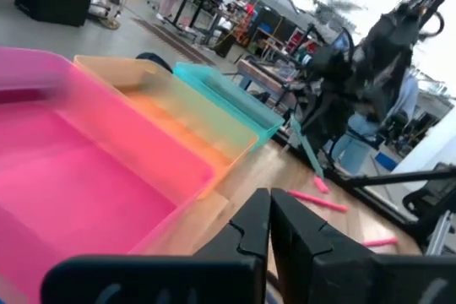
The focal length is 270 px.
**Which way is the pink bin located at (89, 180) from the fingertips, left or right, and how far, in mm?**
left 181mm

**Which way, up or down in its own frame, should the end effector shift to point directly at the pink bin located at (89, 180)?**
down

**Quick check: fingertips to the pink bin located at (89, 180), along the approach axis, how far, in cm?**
roughly 16.8cm

